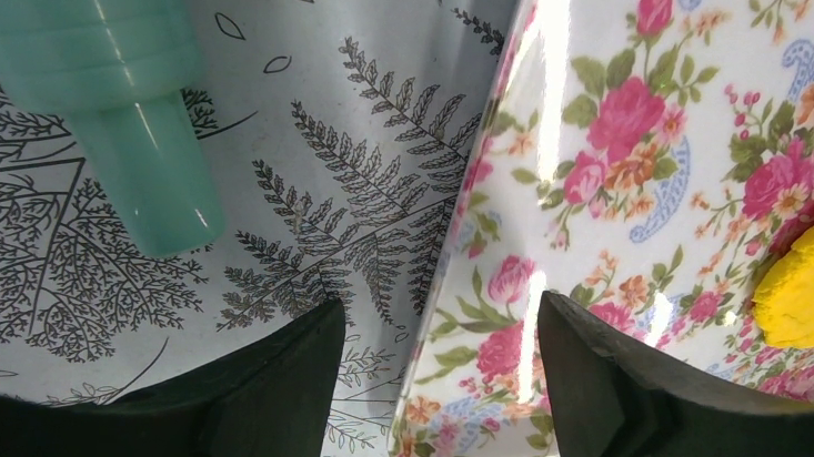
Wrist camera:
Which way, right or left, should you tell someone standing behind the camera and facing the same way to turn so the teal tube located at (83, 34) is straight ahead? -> left
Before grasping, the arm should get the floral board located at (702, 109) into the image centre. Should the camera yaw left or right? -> right
